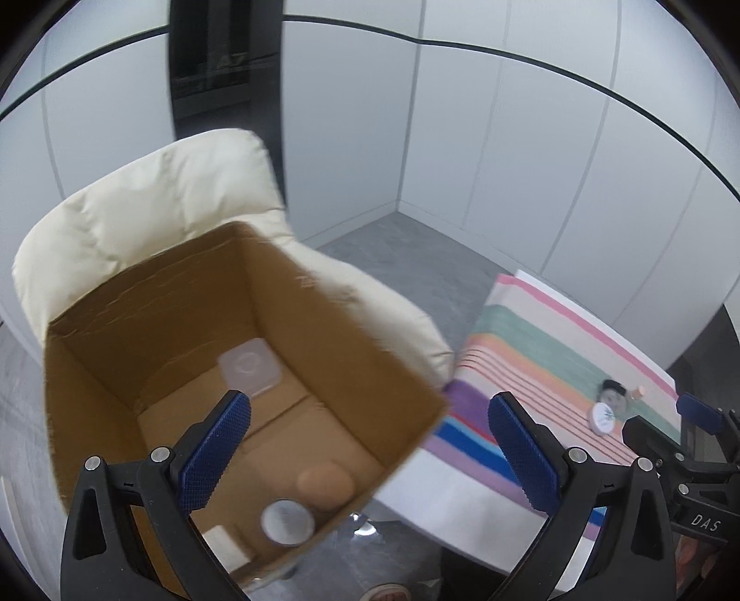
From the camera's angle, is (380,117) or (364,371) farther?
(380,117)

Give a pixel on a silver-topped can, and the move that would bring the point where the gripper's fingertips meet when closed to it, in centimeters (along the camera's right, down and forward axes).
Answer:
(287,523), offset (-8.0, 17.7, 8.8)

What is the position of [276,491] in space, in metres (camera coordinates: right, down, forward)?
(-0.111, 0.219, 0.282)

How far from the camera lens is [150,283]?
25.0 cm

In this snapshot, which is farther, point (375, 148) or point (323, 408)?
point (375, 148)

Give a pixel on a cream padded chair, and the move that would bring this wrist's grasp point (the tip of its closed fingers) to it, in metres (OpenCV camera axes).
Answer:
[153, 208], offset (-0.343, -0.200, 0.205)

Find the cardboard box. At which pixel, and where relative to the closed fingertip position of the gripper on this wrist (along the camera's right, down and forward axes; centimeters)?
(342, 352), offset (-2.1, 0.0, 11.1)

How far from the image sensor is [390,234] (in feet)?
4.723

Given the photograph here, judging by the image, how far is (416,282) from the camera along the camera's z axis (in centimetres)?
120.1

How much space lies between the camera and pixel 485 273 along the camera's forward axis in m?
1.287

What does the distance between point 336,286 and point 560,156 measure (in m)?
1.107

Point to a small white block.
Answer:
(227, 546)

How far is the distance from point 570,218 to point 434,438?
114.7 centimetres

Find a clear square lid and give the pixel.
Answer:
(250, 365)

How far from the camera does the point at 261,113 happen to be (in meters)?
0.702

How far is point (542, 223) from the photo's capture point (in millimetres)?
1056

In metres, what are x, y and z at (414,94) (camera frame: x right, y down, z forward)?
(0.231, -1.087, 1.103)

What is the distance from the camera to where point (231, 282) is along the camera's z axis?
0.337 m

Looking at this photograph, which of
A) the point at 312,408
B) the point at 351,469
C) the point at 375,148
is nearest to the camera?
the point at 351,469

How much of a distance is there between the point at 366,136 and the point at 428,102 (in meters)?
0.381

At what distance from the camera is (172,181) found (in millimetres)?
349

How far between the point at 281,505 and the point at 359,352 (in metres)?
0.184
